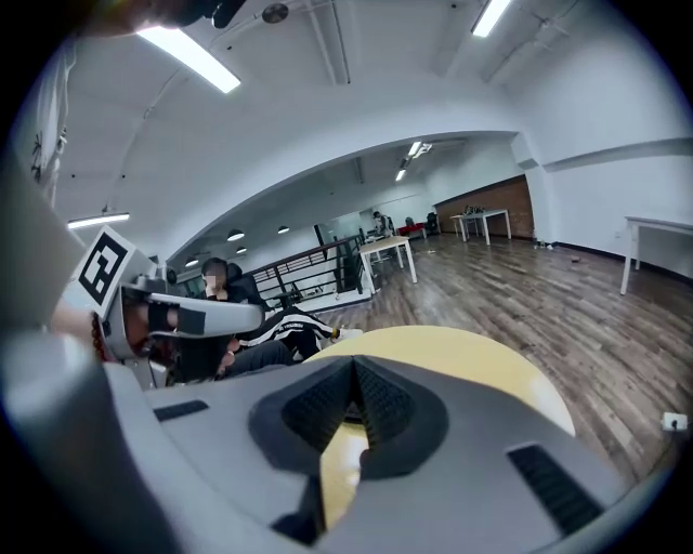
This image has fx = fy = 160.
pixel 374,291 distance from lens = 266 centimetres
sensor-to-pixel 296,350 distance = 106 centimetres
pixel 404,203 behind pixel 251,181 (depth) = 345 centimetres
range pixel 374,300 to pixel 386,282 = 69 centimetres
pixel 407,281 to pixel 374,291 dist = 63 centimetres
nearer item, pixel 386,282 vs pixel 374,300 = pixel 374,300
